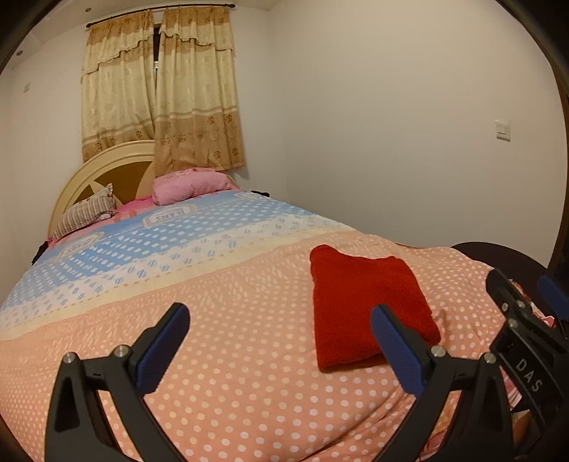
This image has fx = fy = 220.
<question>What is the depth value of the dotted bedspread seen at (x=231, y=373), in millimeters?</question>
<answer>262</answer>
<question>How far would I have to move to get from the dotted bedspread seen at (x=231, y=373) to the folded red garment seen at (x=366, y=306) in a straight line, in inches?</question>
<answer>8.7</answer>
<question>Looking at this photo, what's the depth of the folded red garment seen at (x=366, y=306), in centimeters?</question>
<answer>30.2</answer>
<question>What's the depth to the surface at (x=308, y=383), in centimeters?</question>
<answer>24.4</answer>
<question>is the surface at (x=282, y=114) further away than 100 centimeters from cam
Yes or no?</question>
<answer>Yes.</answer>
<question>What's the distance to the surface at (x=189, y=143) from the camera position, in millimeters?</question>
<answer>1617</answer>
